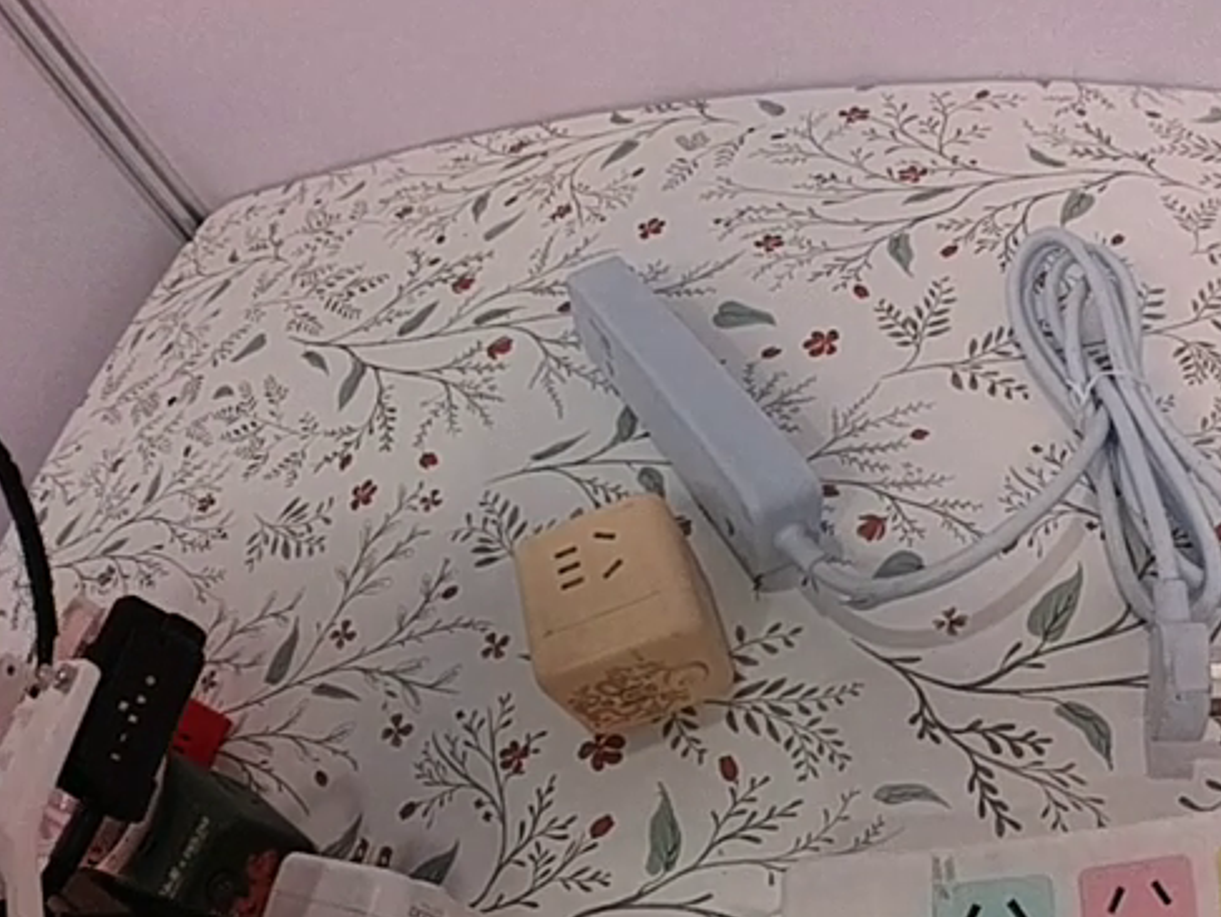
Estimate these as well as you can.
Tell me the width of the beige cube socket in the real world.
(a) 59 mm
(b) 102 mm
(c) 34 mm
Answer: a
From where this photo was taken, how far away is the beige cube socket?
(a) 261 mm
(b) 136 mm
(c) 71 mm
Answer: a
